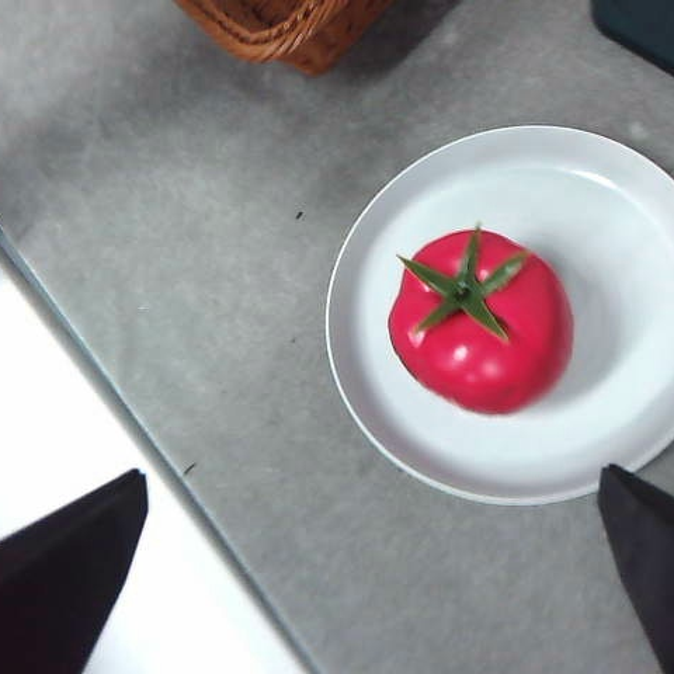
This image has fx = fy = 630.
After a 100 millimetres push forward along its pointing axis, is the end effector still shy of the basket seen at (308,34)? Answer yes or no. Yes.
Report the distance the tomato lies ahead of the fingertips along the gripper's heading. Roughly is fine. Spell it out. One hundred thirty-six millimetres.
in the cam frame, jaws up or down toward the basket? Up.
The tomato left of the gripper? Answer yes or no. No.
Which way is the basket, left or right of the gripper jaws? Left.
